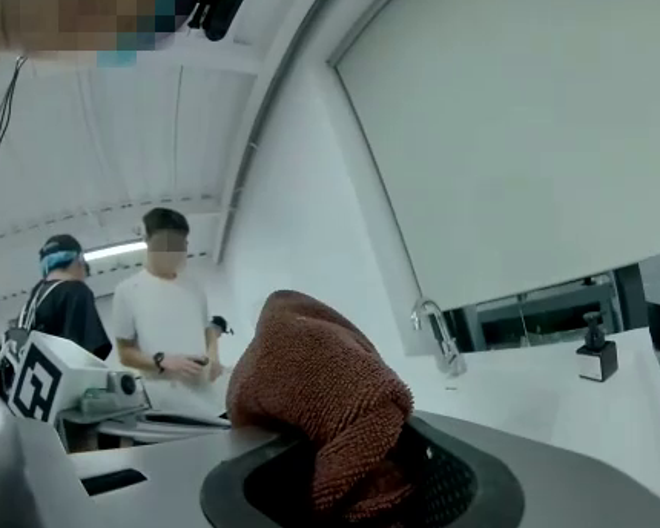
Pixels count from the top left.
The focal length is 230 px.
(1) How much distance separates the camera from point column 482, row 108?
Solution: Around 25.5 inches.
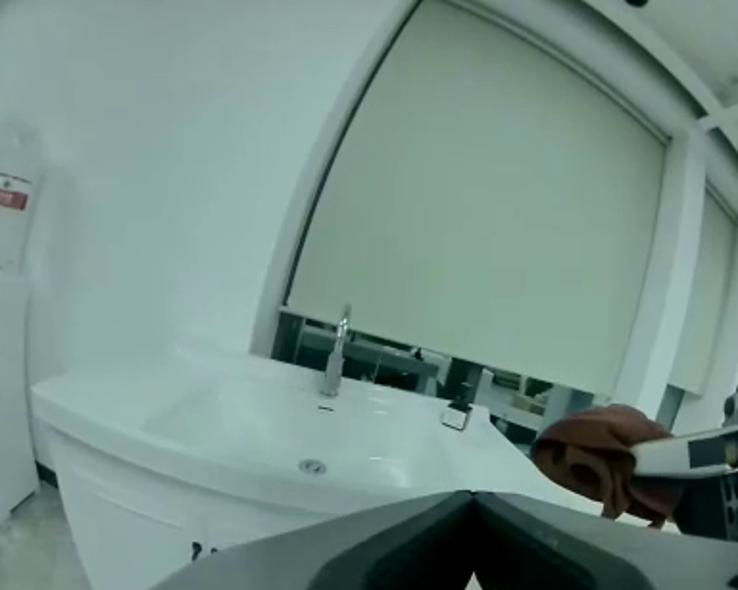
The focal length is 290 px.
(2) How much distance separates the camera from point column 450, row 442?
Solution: Around 25.9 inches.
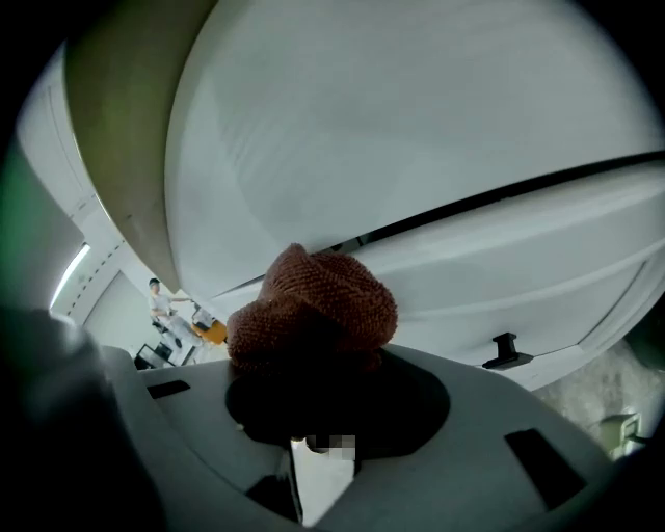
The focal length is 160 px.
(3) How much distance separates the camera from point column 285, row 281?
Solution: Around 3.0 inches.
